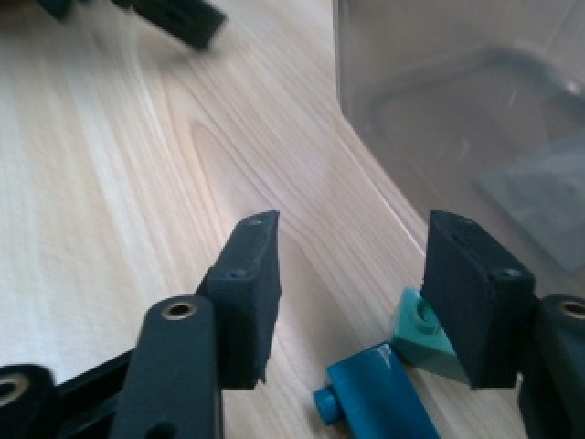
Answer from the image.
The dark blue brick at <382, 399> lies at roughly 10 centimeters from the camera.
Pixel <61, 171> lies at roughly 17 centimeters from the camera.
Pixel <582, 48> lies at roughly 19 centimeters from the camera.
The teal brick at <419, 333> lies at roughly 9 centimeters from the camera.
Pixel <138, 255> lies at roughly 15 centimeters from the camera.
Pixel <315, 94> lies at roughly 20 centimeters from the camera.
